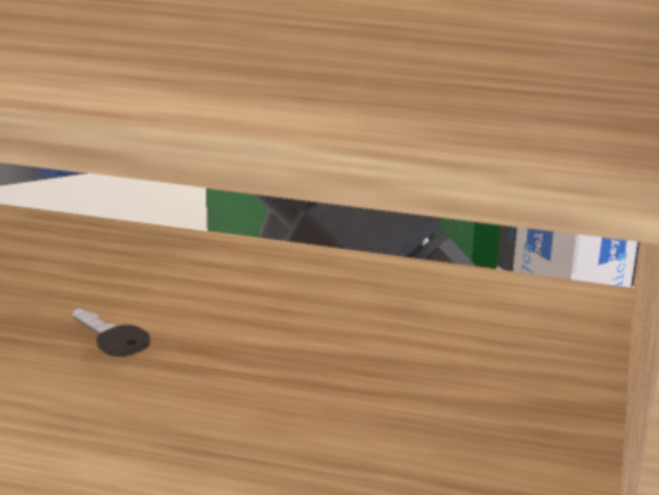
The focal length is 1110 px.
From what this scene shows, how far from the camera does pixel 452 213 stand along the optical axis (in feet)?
0.823

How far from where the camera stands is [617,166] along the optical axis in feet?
0.803

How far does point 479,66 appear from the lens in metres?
0.316

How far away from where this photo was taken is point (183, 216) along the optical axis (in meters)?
1.236

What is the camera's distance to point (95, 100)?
280mm

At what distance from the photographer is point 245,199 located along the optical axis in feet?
3.094

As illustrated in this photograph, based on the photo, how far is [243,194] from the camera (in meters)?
0.943
